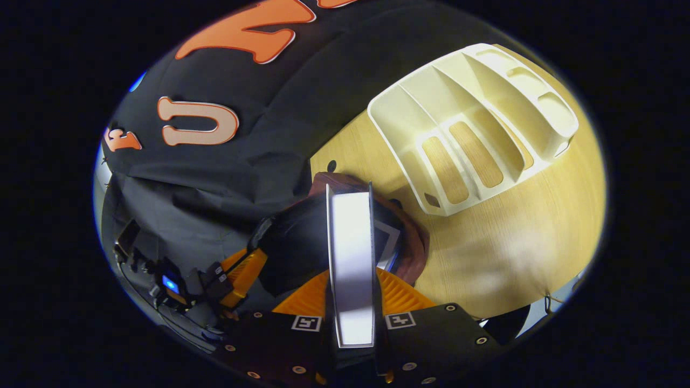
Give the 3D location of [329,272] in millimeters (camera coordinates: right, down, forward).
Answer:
(-14, 70, 132)

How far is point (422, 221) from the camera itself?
1.217 ft

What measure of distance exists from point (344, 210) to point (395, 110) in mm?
272

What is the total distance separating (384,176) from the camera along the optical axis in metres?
0.47

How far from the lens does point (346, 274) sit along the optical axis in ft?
0.39

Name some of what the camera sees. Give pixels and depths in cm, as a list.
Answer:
- cream plastic slotted bookshelf [474,124]: 27.5 cm
- thin white-covered book [350,259]: 12.3 cm

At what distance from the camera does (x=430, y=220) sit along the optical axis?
356 millimetres

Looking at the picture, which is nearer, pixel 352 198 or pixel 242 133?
pixel 352 198

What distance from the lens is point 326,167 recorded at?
2.184 ft

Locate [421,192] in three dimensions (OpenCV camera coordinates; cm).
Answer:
(12.3, -1.2, 26.5)

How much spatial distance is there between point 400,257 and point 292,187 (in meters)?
0.55

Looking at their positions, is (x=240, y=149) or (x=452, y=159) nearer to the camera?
(x=452, y=159)

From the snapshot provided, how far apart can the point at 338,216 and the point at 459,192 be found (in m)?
0.31

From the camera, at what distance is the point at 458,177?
31.6 cm

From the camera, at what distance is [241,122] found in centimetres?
40.0

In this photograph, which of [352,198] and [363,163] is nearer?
[352,198]

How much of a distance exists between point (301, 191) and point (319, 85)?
0.51 m

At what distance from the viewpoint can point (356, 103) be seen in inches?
19.05
